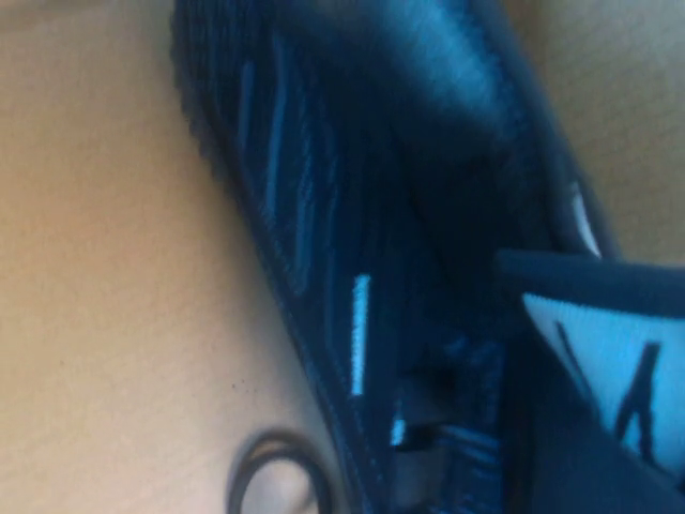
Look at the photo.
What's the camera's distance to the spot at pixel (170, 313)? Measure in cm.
20.4 centimetres

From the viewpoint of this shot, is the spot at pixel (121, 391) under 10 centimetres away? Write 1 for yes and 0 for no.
0

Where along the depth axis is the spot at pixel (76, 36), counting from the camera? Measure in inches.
8.1 inches

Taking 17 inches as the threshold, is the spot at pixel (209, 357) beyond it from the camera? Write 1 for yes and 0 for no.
0

